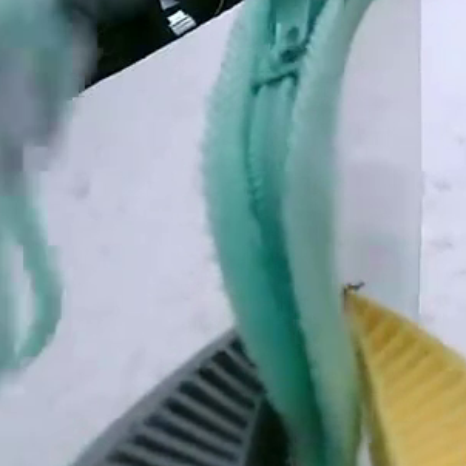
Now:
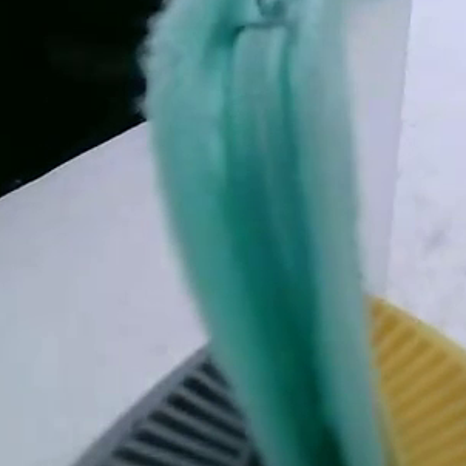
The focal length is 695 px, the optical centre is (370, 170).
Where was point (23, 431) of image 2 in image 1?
out of view
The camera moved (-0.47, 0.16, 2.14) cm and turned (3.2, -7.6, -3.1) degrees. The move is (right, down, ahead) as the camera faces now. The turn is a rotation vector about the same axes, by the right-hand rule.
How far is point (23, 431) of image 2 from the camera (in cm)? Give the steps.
Match in image 1: out of view, so can't triangulate
Depth by eye ~ 33.0 cm
